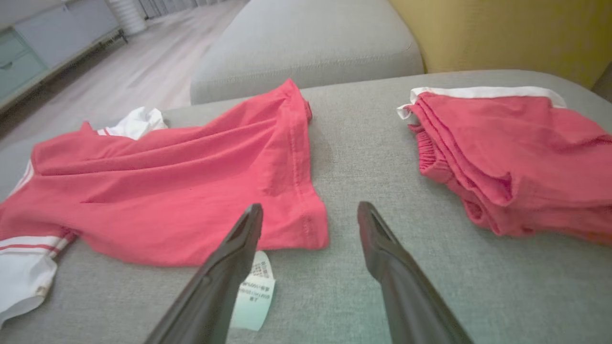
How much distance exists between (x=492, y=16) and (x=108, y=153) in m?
0.58

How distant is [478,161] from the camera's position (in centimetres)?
15.3

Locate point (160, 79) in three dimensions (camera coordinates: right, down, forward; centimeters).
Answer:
(-96.5, -74.0, 153.8)

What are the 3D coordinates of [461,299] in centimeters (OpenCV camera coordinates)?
(9.7, 6.8, 14.5)

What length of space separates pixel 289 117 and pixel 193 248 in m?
0.14

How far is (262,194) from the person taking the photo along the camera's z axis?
202 mm

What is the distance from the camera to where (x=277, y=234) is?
17.3 centimetres

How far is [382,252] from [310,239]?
0.09m

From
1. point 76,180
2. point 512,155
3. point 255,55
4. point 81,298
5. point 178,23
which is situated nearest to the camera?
point 512,155

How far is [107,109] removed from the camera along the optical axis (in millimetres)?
1380

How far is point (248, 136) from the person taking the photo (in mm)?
240

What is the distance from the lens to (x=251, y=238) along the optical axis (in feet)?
0.29

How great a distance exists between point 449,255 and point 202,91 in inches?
23.37

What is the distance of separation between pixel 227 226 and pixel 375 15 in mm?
673

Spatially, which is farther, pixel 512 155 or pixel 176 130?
pixel 176 130

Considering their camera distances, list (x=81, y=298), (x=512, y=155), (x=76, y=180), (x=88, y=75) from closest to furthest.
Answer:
(x=512, y=155), (x=81, y=298), (x=76, y=180), (x=88, y=75)

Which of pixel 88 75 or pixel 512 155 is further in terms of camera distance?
pixel 88 75

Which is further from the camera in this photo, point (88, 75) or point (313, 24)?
point (88, 75)

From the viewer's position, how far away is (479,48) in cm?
40.1

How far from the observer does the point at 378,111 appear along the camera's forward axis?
279 millimetres

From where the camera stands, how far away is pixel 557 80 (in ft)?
1.02

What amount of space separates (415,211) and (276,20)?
70.5cm

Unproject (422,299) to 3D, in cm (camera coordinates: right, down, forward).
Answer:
(3.2, 3.0, 6.4)
